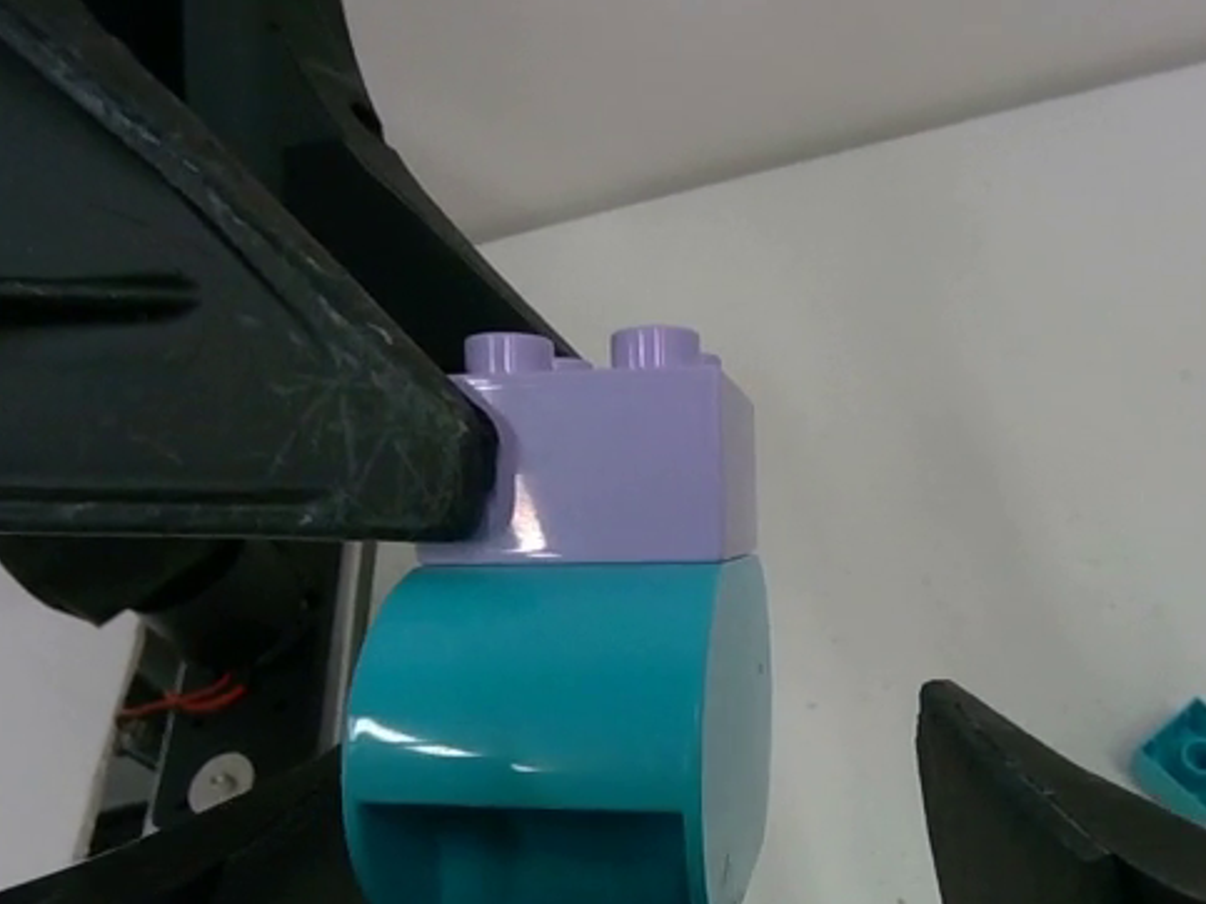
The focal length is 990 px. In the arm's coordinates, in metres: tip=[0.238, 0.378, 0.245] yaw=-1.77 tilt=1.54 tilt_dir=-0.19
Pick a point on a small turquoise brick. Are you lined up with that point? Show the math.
Small turquoise brick: at (1202, 760)
Going straight down, the gripper lands at: (692, 709)
Gap right in the image: about 0.137 m
Gap up in the image: about 0.083 m (measured in the arm's xy plane; from this camera angle, the point appears below the landing spot)
Image right, in the arm's axes = (cos(yaw), sin(yaw)) = (cos(-1.77), sin(-1.77)) = (-0.198, -0.980)
Image up, in the arm's axes = (-sin(yaw), cos(yaw)) = (0.980, -0.198)
Move = gap right * image right + gap up * image up = 0.137 * (-0.198, -0.980) + 0.083 * (0.980, -0.198) = (0.054, -0.151) m
Goal = tip + move = (0.238, 0.378) + (0.054, -0.151) = (0.292, 0.227) m
Distance to move = sqrt(0.054^2 + (-0.151)^2) = 0.160 m
Lined up (within 0.02 m)? 0.160 >= 0.02, so no
